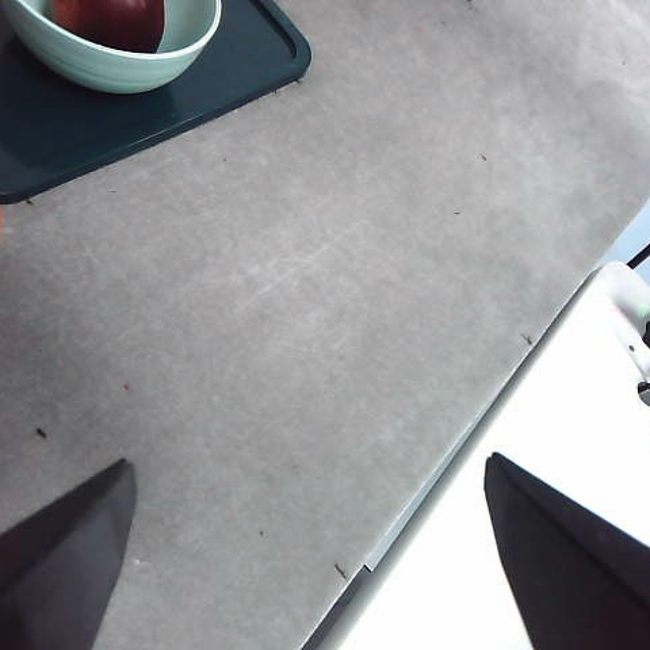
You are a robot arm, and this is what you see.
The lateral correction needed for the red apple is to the left.
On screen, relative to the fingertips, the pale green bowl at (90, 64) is higher.
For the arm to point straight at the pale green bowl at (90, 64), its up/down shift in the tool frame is 9 cm up.
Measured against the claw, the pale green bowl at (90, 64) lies left.
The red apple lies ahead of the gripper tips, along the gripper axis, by 27 cm.
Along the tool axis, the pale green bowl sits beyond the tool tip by 24 cm.
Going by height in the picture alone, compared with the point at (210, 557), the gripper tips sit higher.
